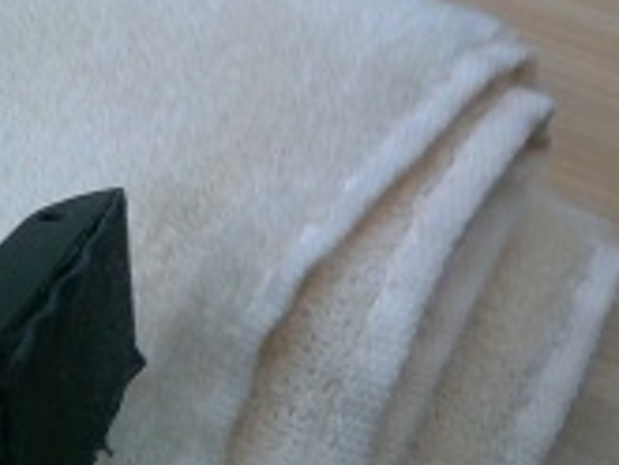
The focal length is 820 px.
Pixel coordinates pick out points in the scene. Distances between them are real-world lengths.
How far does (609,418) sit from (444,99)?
0.066m

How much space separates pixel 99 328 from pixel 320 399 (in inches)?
1.17

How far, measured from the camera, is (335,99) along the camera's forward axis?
0.354 ft

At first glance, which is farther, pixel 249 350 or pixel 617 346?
pixel 617 346

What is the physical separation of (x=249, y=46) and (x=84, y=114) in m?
0.027

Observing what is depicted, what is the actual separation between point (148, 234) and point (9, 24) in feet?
0.145

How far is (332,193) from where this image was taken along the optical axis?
102mm

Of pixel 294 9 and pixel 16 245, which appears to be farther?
pixel 294 9

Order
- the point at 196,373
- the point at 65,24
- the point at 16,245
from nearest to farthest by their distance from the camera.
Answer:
the point at 16,245, the point at 196,373, the point at 65,24

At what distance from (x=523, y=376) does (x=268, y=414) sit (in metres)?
0.039

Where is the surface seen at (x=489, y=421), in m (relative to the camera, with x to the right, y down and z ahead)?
(0.025, 0.026, 0.114)

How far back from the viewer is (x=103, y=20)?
12.5 cm

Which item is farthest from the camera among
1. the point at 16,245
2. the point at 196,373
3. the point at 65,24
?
the point at 65,24

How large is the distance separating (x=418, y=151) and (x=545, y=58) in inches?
3.42

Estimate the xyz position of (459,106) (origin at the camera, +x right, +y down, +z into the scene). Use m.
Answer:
(0.019, -0.016, 0.104)

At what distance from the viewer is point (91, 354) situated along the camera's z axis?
79 millimetres

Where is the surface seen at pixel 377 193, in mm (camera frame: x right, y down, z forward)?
(8, -5, 100)

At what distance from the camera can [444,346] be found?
4.27 inches

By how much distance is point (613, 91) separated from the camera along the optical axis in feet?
0.550

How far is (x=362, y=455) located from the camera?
0.097m

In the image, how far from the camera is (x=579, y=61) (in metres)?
0.173

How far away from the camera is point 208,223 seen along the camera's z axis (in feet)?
0.357
